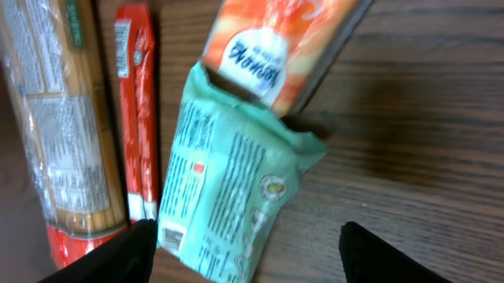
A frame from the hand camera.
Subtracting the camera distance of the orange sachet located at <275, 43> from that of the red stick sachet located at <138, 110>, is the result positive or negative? positive
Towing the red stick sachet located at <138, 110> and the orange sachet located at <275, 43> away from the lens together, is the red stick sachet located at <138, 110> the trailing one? no
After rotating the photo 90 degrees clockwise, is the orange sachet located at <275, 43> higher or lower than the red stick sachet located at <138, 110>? lower
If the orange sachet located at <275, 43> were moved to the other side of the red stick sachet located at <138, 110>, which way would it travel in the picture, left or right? left
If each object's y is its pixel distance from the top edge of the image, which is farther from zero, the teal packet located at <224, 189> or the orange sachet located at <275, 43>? the teal packet
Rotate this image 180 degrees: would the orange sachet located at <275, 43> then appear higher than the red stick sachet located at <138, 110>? no
